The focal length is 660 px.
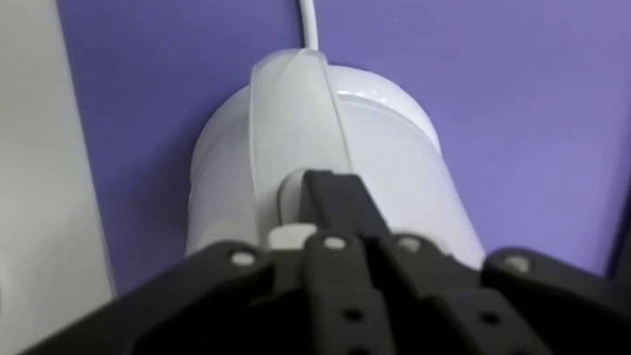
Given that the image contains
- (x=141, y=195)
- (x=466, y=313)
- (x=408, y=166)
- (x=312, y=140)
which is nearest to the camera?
(x=466, y=313)

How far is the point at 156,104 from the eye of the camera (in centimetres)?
34.2

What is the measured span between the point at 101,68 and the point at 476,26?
0.187 meters

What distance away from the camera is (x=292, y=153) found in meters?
0.185

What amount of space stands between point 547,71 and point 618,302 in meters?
0.250

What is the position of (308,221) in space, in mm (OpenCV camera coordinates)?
(-2, 10, 161)

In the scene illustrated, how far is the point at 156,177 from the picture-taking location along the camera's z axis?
0.368 meters

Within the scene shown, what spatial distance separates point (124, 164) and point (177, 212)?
44mm

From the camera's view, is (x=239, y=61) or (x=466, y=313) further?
(x=239, y=61)

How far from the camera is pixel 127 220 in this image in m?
0.385

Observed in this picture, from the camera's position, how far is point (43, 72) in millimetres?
327

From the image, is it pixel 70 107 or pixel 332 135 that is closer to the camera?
pixel 332 135

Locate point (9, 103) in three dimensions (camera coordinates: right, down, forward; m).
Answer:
(-0.164, -0.040, 0.336)

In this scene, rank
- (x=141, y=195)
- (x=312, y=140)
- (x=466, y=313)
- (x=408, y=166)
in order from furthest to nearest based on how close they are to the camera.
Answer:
(x=141, y=195) → (x=408, y=166) → (x=312, y=140) → (x=466, y=313)

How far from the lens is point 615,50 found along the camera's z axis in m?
0.345

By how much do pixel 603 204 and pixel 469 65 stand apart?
0.125 metres

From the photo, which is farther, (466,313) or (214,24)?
(214,24)

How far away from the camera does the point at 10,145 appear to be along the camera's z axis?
0.351 meters

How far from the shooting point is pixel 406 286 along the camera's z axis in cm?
11.9

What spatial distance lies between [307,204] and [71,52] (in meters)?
0.214

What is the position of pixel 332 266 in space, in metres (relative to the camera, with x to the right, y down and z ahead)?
(0.003, 0.016, 0.122)

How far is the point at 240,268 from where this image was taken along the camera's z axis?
0.116 m

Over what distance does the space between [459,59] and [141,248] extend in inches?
8.35
